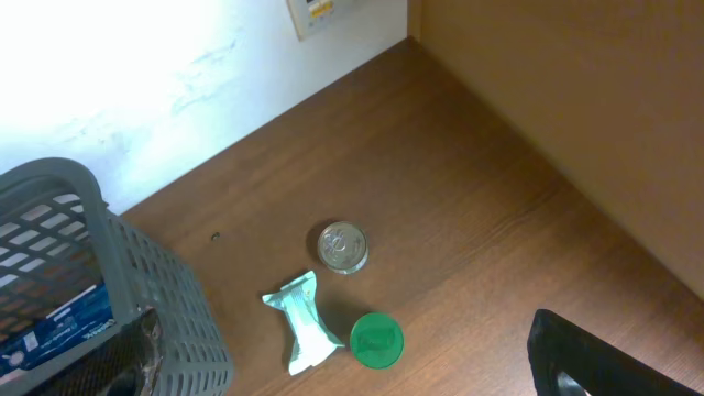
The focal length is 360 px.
The breadth of the can near (343, 246) is about 7.5 cm.
The distance from the can near (343, 246) to the green-lidded jar near (377, 334) is 14.5 cm.
In reality, the green-lidded jar near (377, 334) is 6.5 cm wide.
Of the green-lidded jar near (377, 334) and the can near (343, 246), the more remote from the camera is the can.
